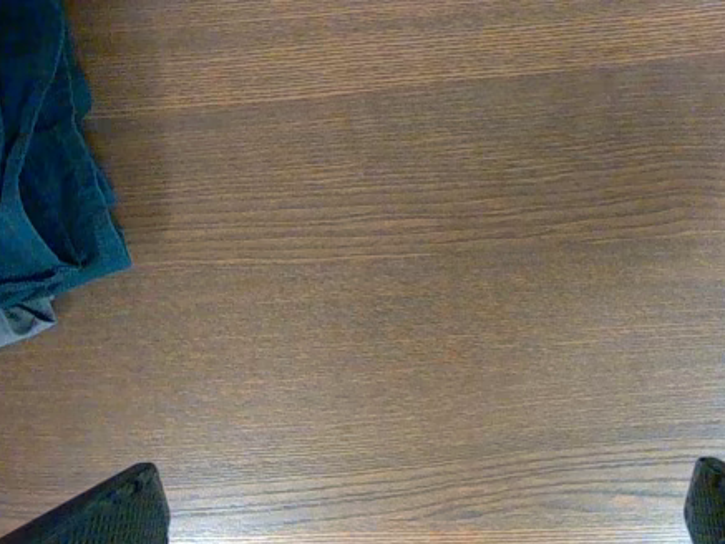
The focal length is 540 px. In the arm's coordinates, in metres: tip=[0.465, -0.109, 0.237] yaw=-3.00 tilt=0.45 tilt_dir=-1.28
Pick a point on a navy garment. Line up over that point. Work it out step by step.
Navy garment: at (22, 239)
Spot straight below the gripper: (457, 348)
Offset right in the image ≈ -0.238 m
Offset up in the image ≈ 0.062 m
Image right, in the arm's axes = (cos(yaw), sin(yaw)) = (cos(-3.00), sin(-3.00)) = (-0.990, -0.141)
Image up, in the arm's axes = (-sin(yaw), cos(yaw)) = (0.141, -0.990)
Move = offset right * image right + offset up * image up = -0.238 * (-0.990, -0.141) + 0.062 * (0.141, -0.990) = (0.244, -0.028) m
Target = tip + move = (0.465, -0.109) + (0.244, -0.028) = (0.709, -0.137) m
Distance to move = sqrt(0.244^2 + (-0.028)^2) = 0.246 m
Lined up before moving (within 0.02 m)? 0.246 >= 0.02, so no
